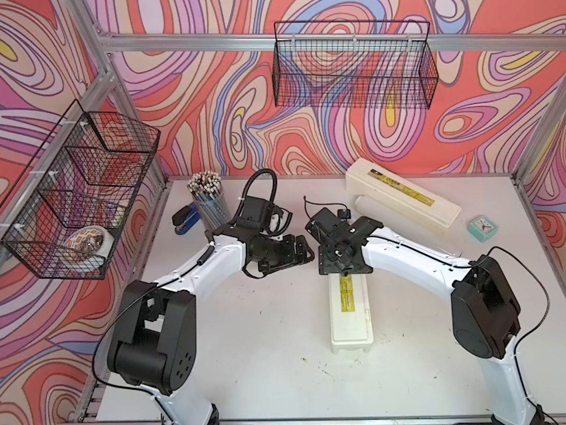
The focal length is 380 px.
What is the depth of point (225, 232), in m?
0.674
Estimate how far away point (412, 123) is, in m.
1.122
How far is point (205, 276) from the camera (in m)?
0.542
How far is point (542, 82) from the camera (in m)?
1.015
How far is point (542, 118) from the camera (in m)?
1.097
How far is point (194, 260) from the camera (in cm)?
57.6
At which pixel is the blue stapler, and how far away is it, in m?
(183, 217), 1.064 m
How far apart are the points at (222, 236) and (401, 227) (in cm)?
57.2
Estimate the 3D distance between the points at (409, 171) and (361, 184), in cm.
22.1
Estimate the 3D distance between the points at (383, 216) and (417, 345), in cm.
36.5
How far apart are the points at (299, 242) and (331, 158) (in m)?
0.456
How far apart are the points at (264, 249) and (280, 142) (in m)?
0.491
